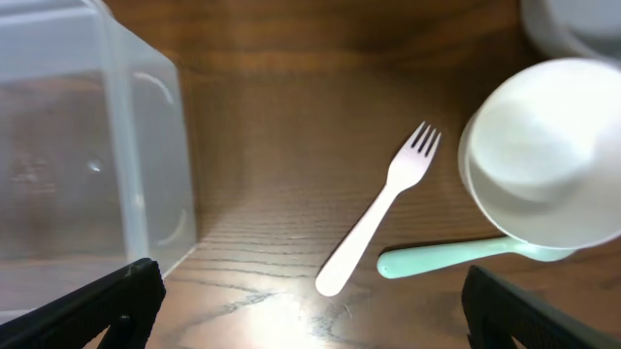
1. Checking alignment with the fork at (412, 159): does the arm go left or right? Tell me briefly.
The fork is positioned to the gripper's right.
2. my fingertips and the container at (98, 203), less than 160 millimetres apart? Reply YES or NO.
NO.
3. Ignoring left-right and up-down, how far ahead of the fingers along the approach axis is the fork? Use a full sentence.
The forward distance from the fingertips along the gripper's pointing direction to the fork is 151 millimetres.
4. Lateral offset, tool tip to the mint utensil handle at (402, 263)? Use a full sentence.
The lateral shift required before the jaws line up with the mint utensil handle at (402, 263) is 75 millimetres to the right.
5. How far does the arm still need to advance before the fingertips are even with the mint utensil handle at (402, 263)? Use a full sentence.
The gripper's remaining advance to be level with the mint utensil handle at (402, 263) is 128 millimetres.
